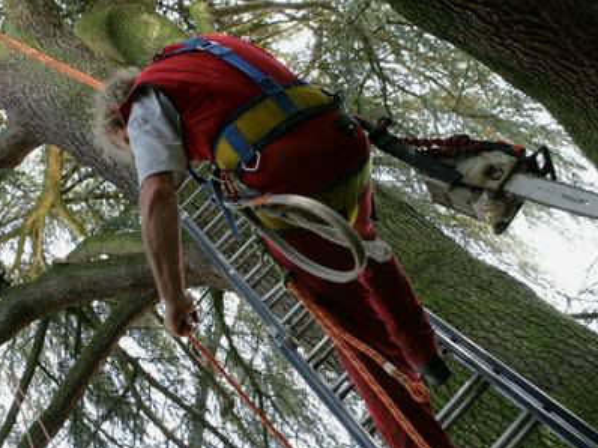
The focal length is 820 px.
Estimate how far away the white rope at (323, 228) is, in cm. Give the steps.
Endpoints: (226, 201), (353, 281)
Actual size: about 34.4 cm
Apparent size = sqrt((353 - 226)^2 + (281 - 201)^2) = 150 px
Distance = focal length * actual size / apparent size = 820 * 34.4 / 150 = 188.1 cm
